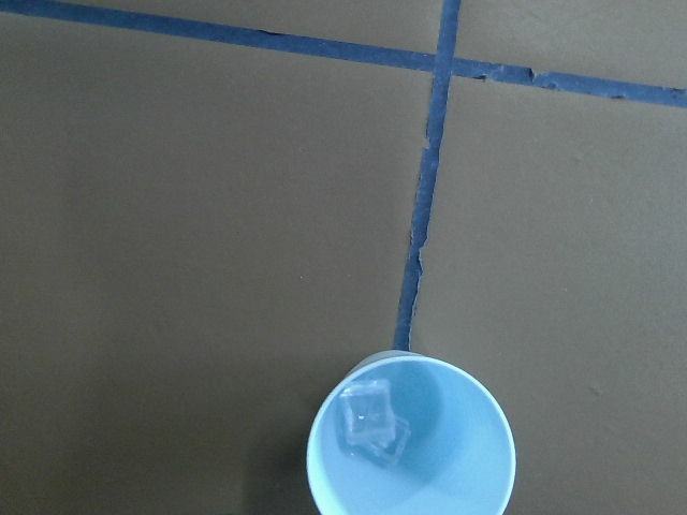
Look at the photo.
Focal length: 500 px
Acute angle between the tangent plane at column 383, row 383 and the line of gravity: 83 deg
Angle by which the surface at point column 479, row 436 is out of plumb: 7 deg
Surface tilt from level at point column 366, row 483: 82 deg
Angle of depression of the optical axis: 88 deg
